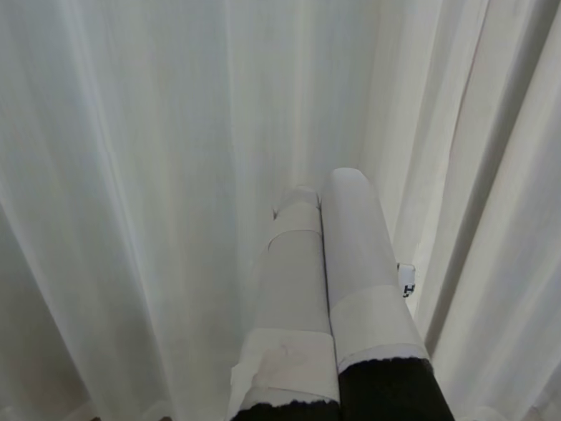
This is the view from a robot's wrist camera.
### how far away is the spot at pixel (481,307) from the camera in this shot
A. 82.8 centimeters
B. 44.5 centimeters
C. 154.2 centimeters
A.

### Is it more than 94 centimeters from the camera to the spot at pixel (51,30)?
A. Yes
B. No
B.

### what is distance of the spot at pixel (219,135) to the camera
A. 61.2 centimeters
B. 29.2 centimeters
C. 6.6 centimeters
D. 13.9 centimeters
A.

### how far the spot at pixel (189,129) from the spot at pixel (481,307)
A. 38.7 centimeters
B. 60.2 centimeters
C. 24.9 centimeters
B.

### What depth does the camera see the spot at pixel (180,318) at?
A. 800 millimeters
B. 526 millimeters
A.

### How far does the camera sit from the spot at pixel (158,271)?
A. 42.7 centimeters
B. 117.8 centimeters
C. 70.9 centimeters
C.

